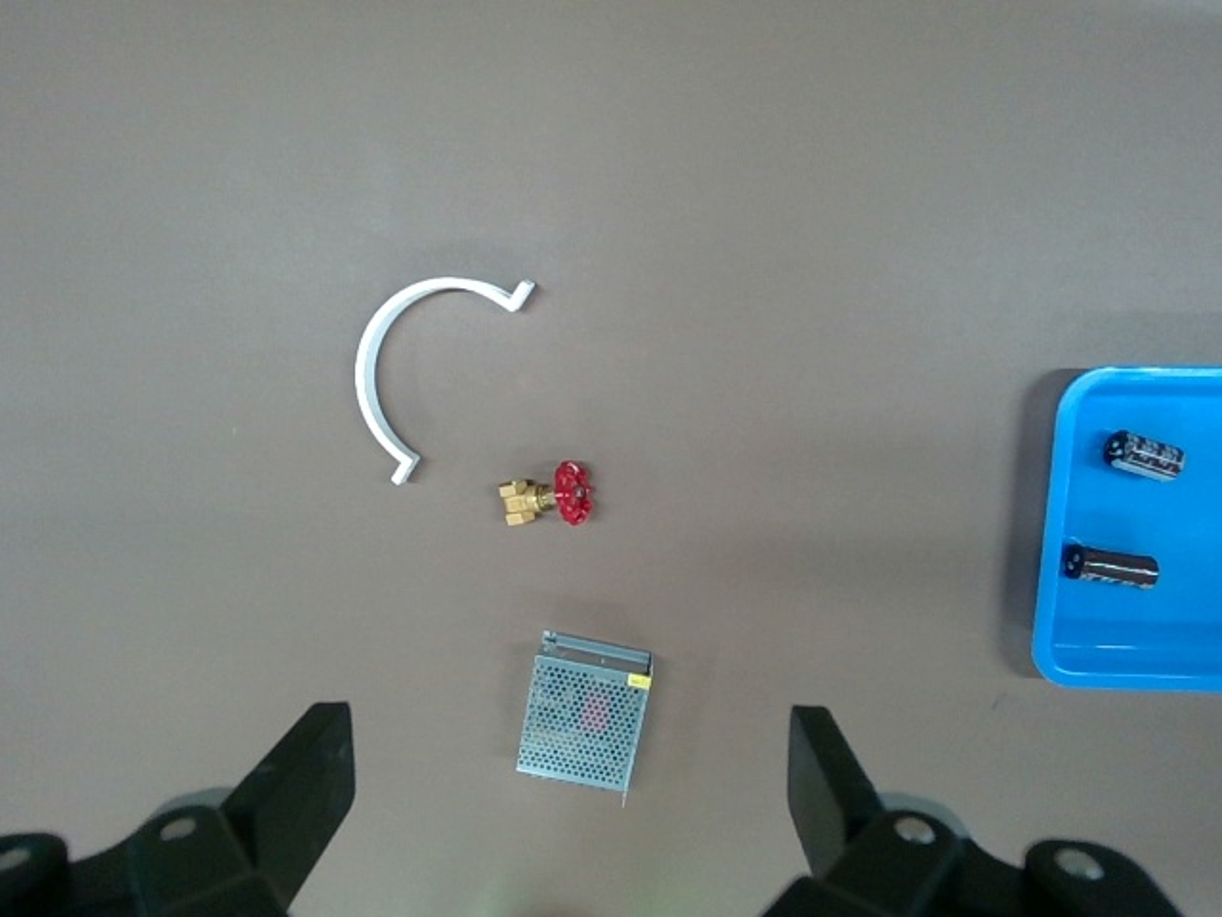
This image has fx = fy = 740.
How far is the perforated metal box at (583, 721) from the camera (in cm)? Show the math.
Real size ~ 12.1 cm
Opposite edges: (571, 782), (599, 642)
Size in pixels = sqrt((599 - 571)**2 + (782 - 642)**2) = 143 px
Distance = focal length * real size / size in pixels = 740 * 12.1 / 143 = 62.6 cm
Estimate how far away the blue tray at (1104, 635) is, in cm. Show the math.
Real size ~ 26.1 cm
Opposite edges: (1127, 369), (1127, 688)
Size in pixels = 688 - 369 = 319 px
Distance = focal length * real size / size in pixels = 740 * 26.1 / 319 = 60.5 cm
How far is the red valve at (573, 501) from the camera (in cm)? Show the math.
Real size ~ 4.9 cm
Opposite edges: (573, 463), (573, 524)
Size in pixels = 524 - 463 = 61 px
Distance = focal length * real size / size in pixels = 740 * 4.9 / 61 = 59.4 cm
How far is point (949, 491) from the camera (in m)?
0.617
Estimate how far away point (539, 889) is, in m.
0.696
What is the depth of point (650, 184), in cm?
58.9
